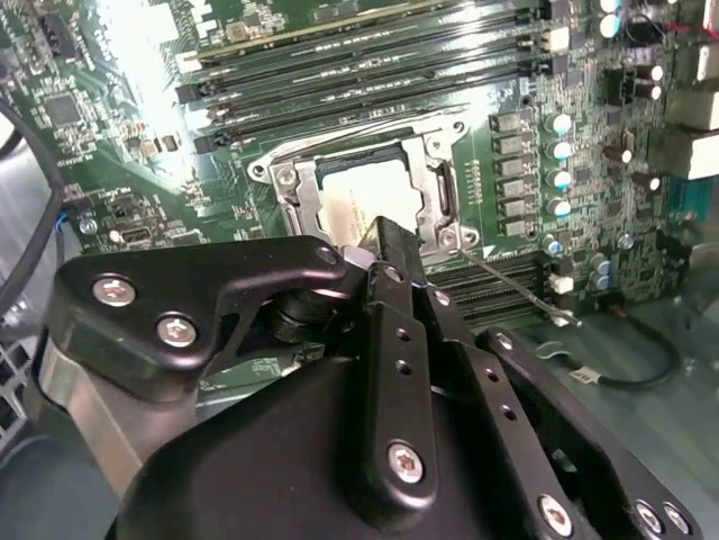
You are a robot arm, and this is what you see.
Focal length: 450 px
**Question:** I'm curious how wide the chip located at 61,107 is. Reply in plain English.
**Answer:** Something like 1.3 cm.

**Question:** How far does the camera sit from the green motherboard located at 490,124? Reply in plain English.
**Answer:** About 20.6 cm.

